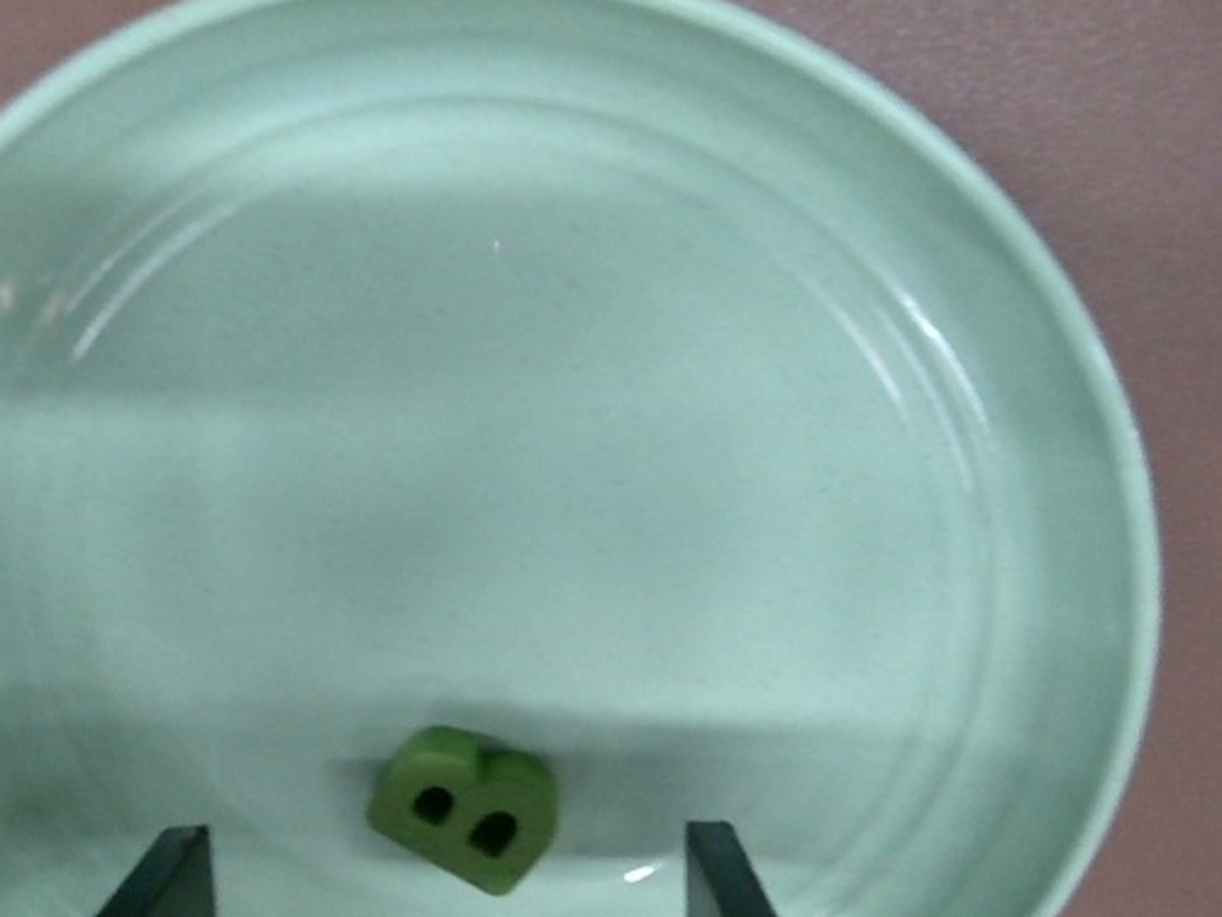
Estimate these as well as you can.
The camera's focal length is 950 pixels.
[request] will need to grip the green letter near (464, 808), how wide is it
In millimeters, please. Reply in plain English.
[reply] To fit around the green letter near (464, 808), the fingers should spread 32 mm.
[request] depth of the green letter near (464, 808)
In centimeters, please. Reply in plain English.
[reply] The green letter near (464, 808) is at a depth of 16.2 cm.
